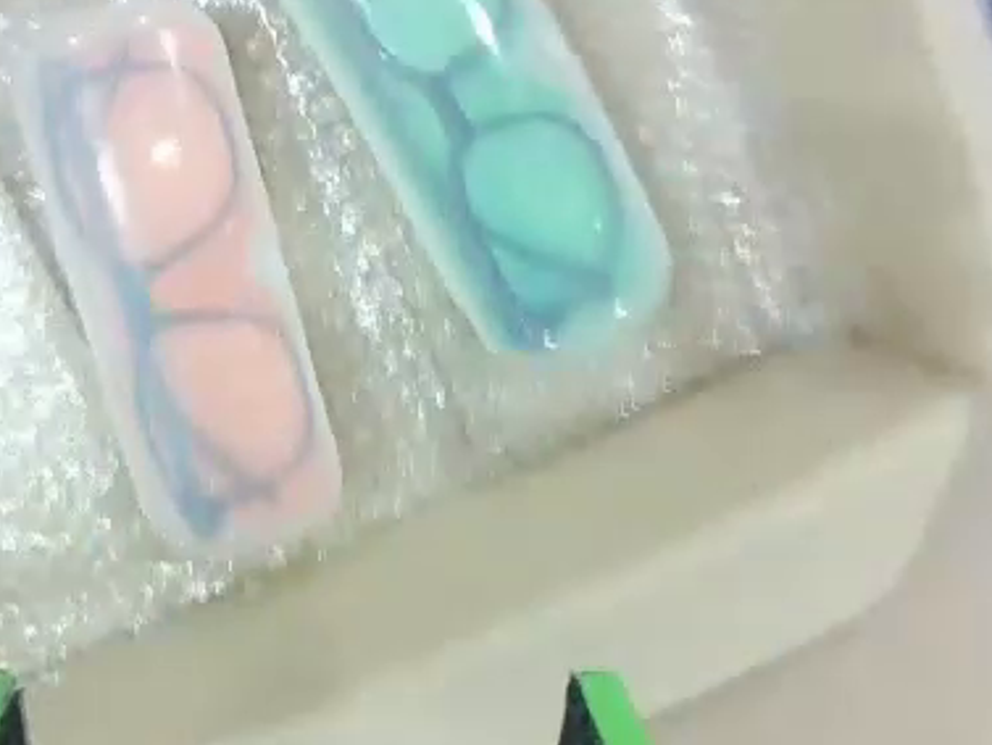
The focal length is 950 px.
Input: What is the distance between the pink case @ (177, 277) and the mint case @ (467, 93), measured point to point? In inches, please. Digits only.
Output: 4.0
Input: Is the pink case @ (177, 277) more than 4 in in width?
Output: nope
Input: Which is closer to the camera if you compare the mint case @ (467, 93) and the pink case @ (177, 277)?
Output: mint case
